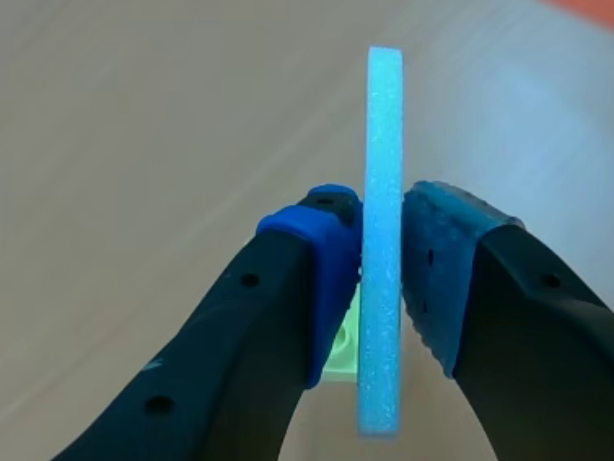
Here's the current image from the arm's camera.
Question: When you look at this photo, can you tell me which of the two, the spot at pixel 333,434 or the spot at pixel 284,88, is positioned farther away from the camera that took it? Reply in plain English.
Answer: The spot at pixel 284,88 sits farther back.

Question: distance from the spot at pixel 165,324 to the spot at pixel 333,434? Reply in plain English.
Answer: Close to 0.078 metres.

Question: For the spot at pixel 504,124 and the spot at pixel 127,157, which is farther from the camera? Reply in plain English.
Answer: The more distant is the spot at pixel 127,157.

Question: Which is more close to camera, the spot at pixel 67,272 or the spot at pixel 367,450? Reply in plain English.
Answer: The spot at pixel 367,450, by the look of it.

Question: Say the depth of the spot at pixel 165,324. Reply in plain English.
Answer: The spot at pixel 165,324 sits about 0.243 metres away.

